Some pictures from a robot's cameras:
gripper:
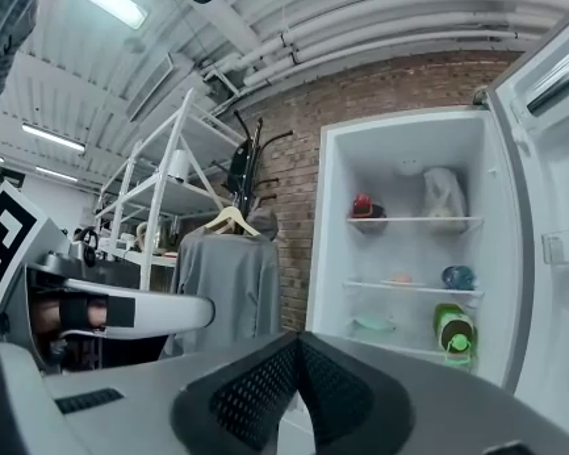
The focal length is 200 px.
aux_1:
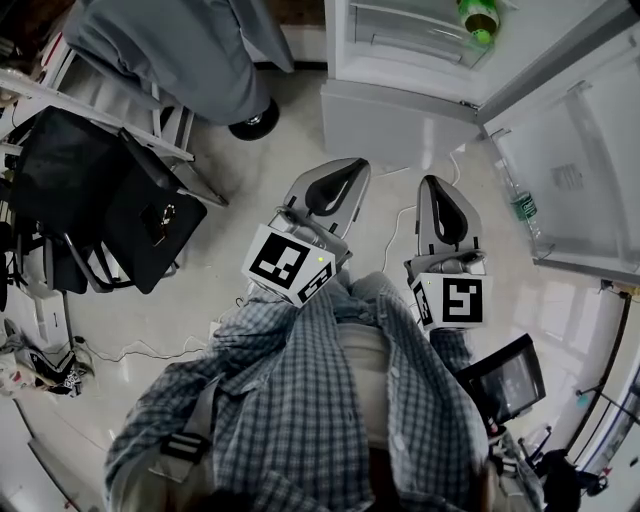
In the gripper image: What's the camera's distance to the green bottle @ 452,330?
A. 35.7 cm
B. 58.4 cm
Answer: A
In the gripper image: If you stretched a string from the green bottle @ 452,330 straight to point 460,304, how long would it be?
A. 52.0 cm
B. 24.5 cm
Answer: B
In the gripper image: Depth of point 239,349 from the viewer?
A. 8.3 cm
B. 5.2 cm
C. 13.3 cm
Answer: A
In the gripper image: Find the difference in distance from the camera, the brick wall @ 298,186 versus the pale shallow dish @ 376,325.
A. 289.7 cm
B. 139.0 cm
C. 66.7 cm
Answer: C
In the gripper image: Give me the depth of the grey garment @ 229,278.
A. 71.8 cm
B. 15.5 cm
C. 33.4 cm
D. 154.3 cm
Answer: A
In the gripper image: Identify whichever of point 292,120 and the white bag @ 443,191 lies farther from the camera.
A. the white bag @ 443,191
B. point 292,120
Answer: B
